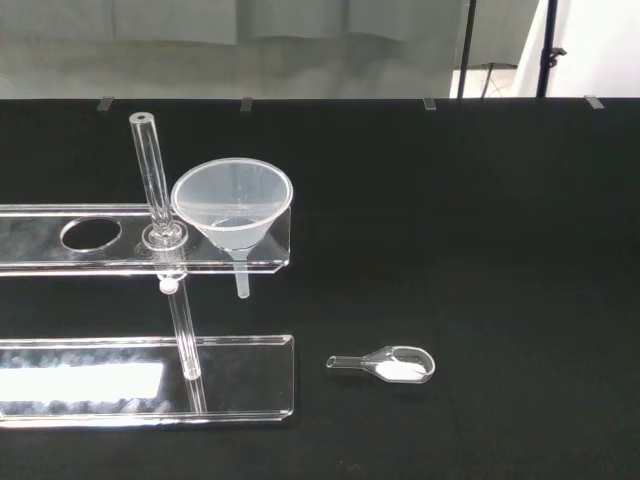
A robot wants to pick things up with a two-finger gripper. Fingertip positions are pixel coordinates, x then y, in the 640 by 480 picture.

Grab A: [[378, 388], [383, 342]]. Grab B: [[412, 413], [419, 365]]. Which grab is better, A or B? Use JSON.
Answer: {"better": "A", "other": "finger_hits_object"}

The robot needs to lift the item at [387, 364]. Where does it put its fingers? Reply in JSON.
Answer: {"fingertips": [[381, 342], [386, 390]]}

